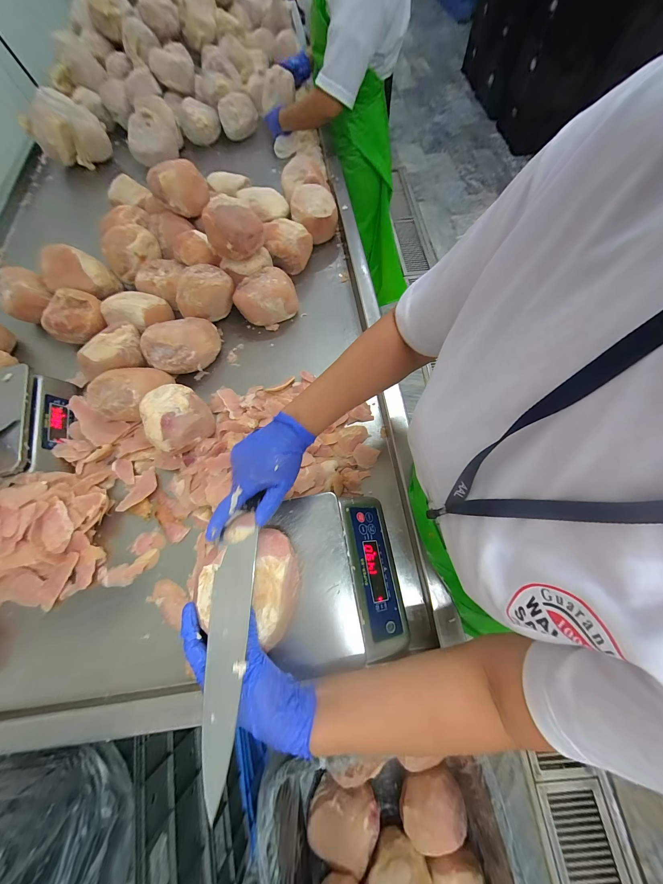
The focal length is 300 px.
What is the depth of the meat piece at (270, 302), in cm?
69.1
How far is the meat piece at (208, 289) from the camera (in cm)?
67.5
